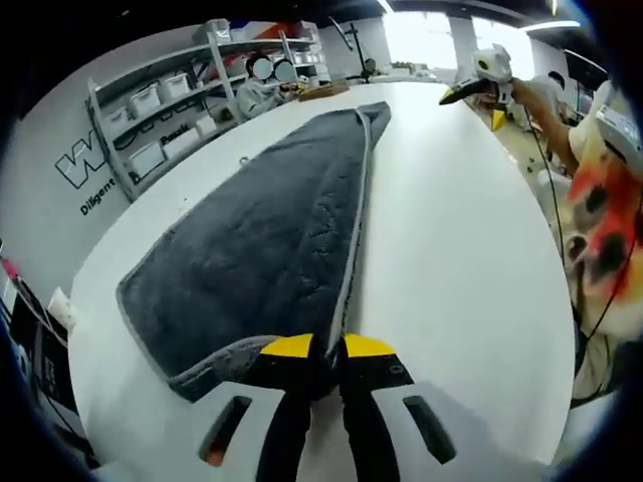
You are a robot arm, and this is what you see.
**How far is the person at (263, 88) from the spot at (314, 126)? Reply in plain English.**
It's about 134.0 centimeters.

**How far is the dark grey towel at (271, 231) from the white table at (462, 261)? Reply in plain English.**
About 17.5 centimeters apart.

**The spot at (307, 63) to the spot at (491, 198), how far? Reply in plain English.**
I get 432.0 centimeters.

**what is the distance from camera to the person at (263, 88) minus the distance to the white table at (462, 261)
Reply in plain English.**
Around 120.0 centimeters deeper.

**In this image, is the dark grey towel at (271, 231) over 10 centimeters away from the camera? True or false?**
True.

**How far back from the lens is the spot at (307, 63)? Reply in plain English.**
Maybe 296.6 centimeters.

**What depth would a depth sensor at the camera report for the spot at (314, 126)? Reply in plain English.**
Looks like 49.4 centimeters.

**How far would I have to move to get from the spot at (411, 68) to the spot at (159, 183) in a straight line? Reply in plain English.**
Looks like 383.6 centimeters.

